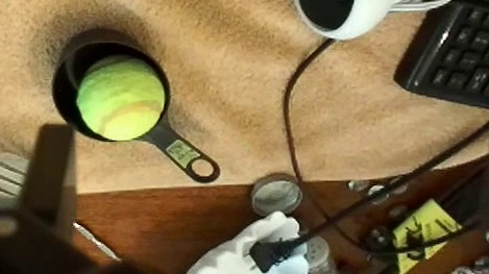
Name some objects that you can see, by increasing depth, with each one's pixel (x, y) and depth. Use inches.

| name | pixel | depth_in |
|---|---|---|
| green tennis ball | [120, 98] | 21.2 |
| black measuring cup | [80, 53] | 22.1 |

